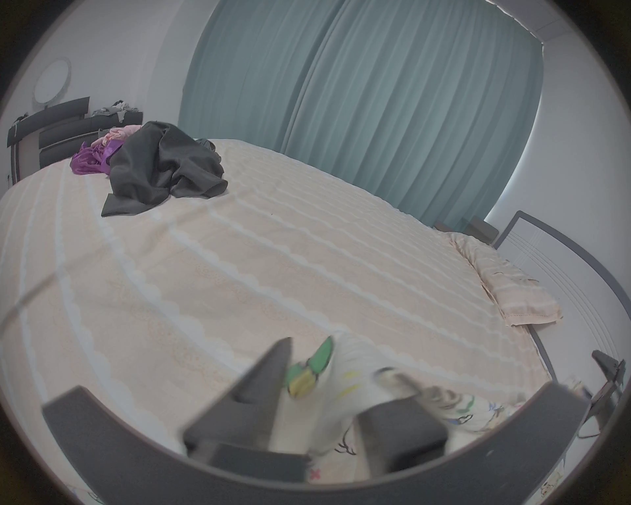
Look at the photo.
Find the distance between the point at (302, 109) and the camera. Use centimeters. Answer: 106 cm.
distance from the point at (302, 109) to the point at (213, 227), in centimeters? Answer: 135 cm.
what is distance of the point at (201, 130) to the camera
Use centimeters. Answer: 142 cm.
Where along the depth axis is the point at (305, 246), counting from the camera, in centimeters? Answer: 27 cm.
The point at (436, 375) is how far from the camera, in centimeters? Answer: 15 cm.
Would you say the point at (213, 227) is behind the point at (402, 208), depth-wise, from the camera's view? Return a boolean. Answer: False
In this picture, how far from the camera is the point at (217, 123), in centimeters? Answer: 134 cm.
